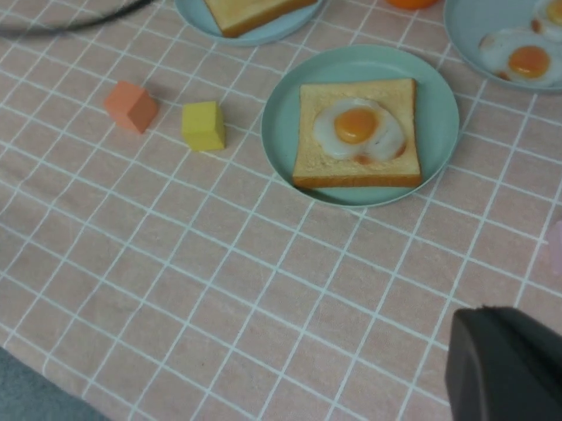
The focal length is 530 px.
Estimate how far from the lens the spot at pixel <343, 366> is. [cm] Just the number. 42.9
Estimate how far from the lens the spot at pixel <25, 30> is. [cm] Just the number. 66.8
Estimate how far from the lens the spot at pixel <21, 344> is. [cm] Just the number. 48.0
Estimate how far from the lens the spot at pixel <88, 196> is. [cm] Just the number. 54.2
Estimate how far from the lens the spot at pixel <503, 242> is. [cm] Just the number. 45.5
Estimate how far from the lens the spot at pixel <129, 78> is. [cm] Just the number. 60.7
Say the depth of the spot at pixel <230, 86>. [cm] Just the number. 58.0
